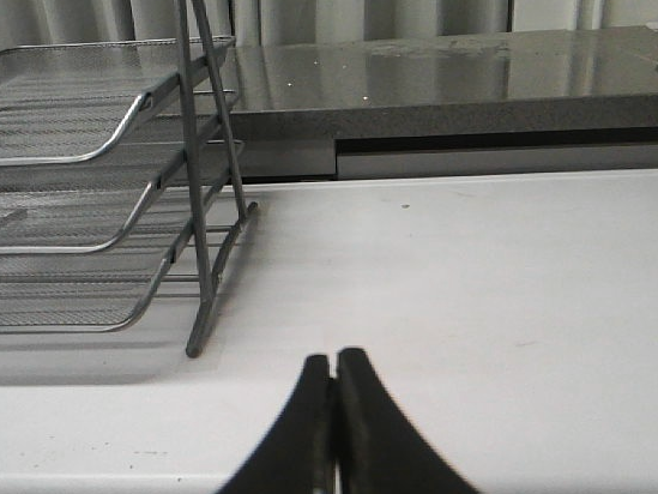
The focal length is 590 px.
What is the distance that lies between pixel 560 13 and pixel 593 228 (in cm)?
89.2

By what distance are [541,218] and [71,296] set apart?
0.47m

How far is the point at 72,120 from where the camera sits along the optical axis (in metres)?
0.46

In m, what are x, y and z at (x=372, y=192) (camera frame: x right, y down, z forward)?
(0.052, -0.066, 0.711)

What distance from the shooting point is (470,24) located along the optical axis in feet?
4.55

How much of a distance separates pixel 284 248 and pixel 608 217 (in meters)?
0.34

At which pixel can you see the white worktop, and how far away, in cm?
(490, 296), 49.5 cm

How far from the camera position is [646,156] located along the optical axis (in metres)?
0.73

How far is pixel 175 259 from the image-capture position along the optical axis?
431 millimetres

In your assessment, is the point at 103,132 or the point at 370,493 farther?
the point at 103,132

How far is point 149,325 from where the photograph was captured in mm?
481

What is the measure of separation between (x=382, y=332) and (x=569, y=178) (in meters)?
0.39

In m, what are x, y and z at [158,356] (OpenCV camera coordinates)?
(-0.127, 0.082, 0.443)

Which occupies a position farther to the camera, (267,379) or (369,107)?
(369,107)

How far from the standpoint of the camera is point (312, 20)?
1.42 meters

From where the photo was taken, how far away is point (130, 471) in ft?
1.14

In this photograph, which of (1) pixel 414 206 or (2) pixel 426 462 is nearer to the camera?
(2) pixel 426 462

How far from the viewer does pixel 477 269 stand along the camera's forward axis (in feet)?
1.76
